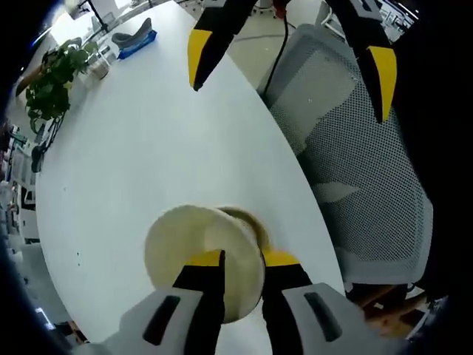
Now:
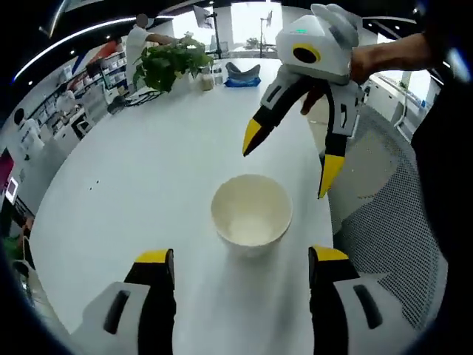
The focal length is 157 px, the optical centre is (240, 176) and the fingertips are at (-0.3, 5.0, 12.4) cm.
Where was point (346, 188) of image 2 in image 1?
[302, 115]
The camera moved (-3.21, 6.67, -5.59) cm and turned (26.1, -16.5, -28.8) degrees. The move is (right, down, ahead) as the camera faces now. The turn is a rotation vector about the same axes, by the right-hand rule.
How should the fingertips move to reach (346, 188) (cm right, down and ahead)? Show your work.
Same point in image 1: (302, 115)
Lens distortion: too large to triangulate
Estimated depth ≈ 26.8 cm
Right of the camera ≈ 21.9 cm
Down from the camera ≈ 2.5 cm
From the fingertips = (right, down, depth) − fingertips = (21.9, 2.5, 26.8) − (-0.3, 5.0, 12.4) = (22.2, -2.5, 14.4) cm
Between the fingers? no
